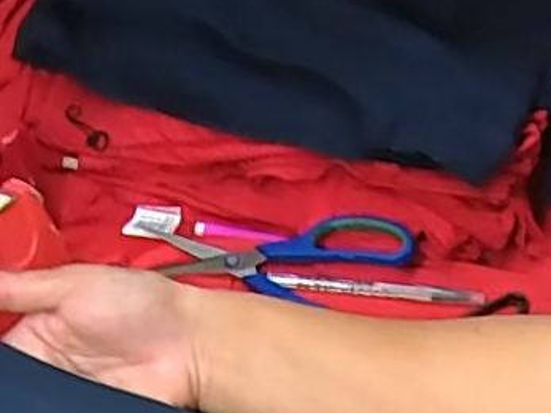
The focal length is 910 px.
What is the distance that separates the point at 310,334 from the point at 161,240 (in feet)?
0.736

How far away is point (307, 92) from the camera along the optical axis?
1.844 feet

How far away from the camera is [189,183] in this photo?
632 mm

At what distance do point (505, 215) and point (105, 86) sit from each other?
0.288 metres

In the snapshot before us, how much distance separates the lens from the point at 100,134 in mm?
654

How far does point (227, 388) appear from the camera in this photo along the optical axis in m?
0.405

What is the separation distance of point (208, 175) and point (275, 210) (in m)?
0.056

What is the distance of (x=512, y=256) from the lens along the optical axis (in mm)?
570

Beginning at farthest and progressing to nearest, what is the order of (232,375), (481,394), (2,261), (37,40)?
(37,40) → (2,261) → (232,375) → (481,394)

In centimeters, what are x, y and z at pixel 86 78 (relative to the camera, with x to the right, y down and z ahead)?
(-13.4, -9.1, 64.3)

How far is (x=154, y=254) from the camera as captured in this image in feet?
1.939

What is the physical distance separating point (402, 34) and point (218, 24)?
12.6cm

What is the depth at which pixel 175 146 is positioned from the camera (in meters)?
0.630

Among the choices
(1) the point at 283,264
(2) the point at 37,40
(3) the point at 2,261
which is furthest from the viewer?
(2) the point at 37,40

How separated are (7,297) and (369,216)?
0.240 metres

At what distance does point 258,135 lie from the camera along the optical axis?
0.589m

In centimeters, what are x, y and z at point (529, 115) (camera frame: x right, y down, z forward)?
(15.4, -5.5, 55.6)

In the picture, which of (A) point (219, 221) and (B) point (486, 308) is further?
(A) point (219, 221)

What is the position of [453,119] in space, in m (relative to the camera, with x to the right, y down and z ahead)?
(0.103, -0.050, 0.533)

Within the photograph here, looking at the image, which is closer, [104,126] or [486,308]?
[486,308]

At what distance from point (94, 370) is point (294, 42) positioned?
0.937 feet

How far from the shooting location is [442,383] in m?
0.369

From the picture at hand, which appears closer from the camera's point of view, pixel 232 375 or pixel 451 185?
pixel 232 375
